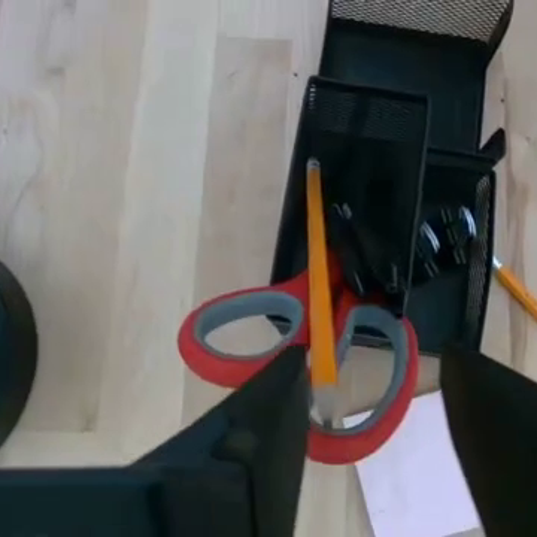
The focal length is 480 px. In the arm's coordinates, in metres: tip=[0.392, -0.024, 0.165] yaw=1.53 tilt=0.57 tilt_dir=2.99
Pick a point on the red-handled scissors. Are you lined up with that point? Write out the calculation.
Red-handled scissors: pixel (340, 446)
Spot straight below the gripper: (323, 372)
Error right in the picture ≈ -0.006 m, after correcting for the viewing angle (in raw pixels, the point is right of the landing spot)
Error up in the picture ≈ -0.021 m
Picture right, in the arm's axes = (cos(yaw), sin(yaw)) = (cos(1.53), sin(1.53)) = (0.041, 0.999)
Picture up, in the arm's axes = (-sin(yaw), cos(yaw)) = (-0.999, 0.041)
Move = error right · picture right + error up · picture up = -0.006 · (0.041, 0.999) + (-0.021) · (-0.999, 0.041) = (0.021, -0.007) m
New position = tip + move = (0.392, -0.024) + (0.021, -0.007) = (0.413, -0.031) m
Length of the move = √(0.021² + (-0.007)²) = 0.022 m
Lined up (within 0.02 m)? 0.022 ≥ 0.02, so no
